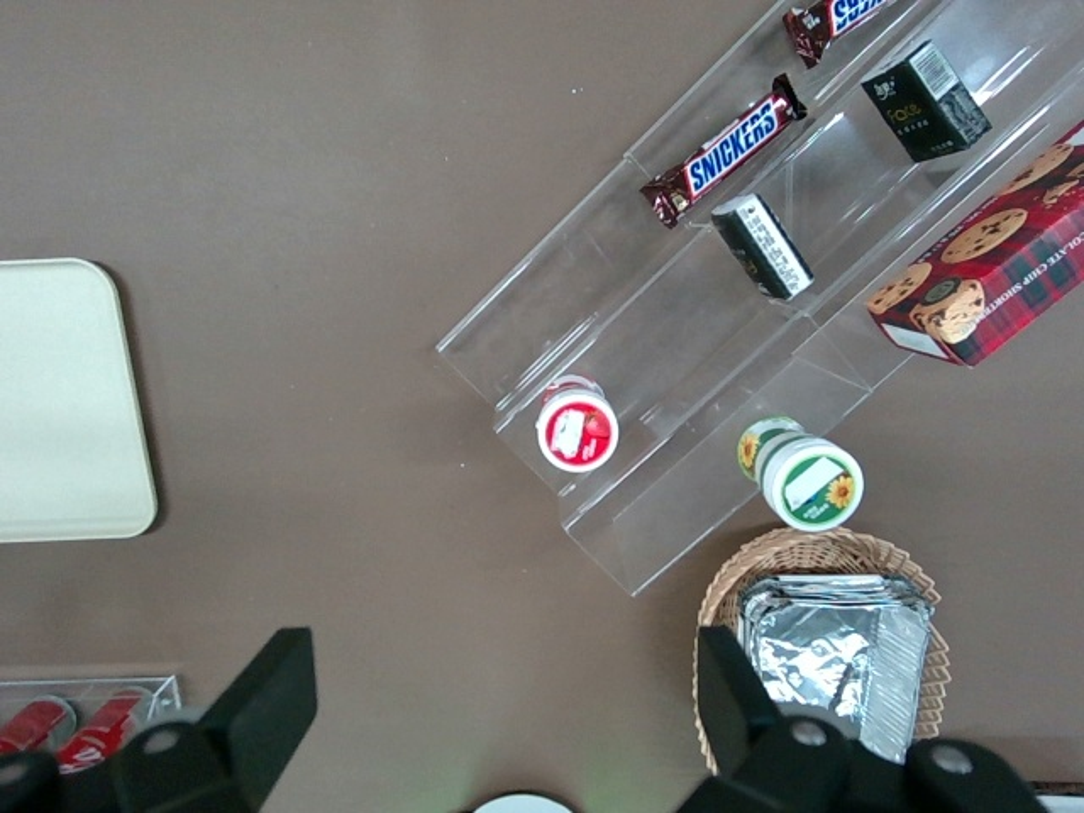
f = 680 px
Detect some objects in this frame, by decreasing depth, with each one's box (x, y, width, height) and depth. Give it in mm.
wicker basket: [693, 528, 257, 246]; 616 mm
clear plastic tray: [439, 0, 645, 595]; 600 mm
silver foil package: [738, 576, 195, 186]; 582 mm
chocolate candy bar: [640, 75, 166, 154]; 486 mm
white round object: [537, 386, 83, 87]; 410 mm
chocolate candy bar: [711, 195, 102, 105]; 403 mm
white green lidded jar: [738, 417, 126, 115]; 370 mm

